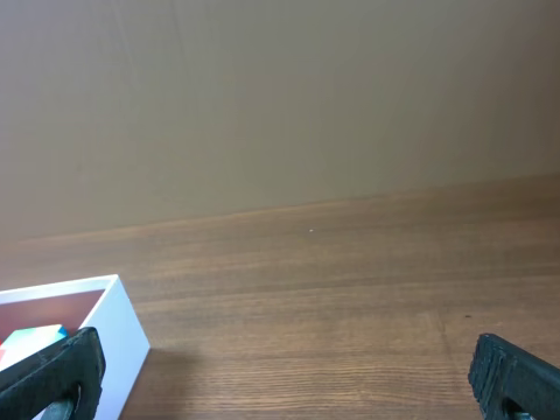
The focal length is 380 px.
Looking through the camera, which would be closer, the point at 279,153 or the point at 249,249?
the point at 249,249

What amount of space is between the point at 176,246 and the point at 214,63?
0.278 meters

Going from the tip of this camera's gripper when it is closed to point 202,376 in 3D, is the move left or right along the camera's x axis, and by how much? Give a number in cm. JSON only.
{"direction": "left", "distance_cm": 7.3}

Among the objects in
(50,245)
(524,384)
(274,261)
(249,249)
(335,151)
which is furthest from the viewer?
(50,245)

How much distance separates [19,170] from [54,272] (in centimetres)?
21.8

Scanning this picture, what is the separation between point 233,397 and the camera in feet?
1.033

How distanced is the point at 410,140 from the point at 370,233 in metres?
0.168

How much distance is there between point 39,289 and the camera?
0.362 m

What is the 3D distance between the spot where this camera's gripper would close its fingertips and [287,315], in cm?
31.0

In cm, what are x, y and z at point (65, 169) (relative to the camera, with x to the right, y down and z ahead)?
(-36.7, -6.9, 66.1)

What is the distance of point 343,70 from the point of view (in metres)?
0.538

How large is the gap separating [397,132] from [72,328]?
0.487m

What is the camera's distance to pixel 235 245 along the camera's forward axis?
0.554 meters

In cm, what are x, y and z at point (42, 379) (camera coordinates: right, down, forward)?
(-4.5, 3.2, 7.3)

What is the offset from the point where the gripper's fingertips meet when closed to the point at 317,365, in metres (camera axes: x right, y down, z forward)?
(0.030, 0.101, 0.233)

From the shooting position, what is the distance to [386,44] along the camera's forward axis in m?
0.516

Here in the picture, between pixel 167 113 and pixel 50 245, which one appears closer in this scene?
pixel 167 113

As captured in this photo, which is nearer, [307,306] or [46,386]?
[46,386]

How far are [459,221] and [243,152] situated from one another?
33.7 centimetres

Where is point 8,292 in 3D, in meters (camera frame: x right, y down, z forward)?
(-0.257, 0.078, 0.367)

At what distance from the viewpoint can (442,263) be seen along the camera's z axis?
1.394 ft

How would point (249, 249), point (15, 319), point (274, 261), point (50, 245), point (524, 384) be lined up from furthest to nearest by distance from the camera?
point (50, 245) → point (249, 249) → point (274, 261) → point (15, 319) → point (524, 384)

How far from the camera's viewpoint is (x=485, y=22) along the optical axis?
1.603 ft

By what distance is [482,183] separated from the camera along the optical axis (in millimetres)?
588

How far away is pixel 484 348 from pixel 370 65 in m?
0.509

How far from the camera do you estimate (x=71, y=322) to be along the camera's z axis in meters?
0.374

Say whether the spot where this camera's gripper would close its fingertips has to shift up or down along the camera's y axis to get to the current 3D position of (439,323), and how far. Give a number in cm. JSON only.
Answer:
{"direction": "down", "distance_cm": 7.1}
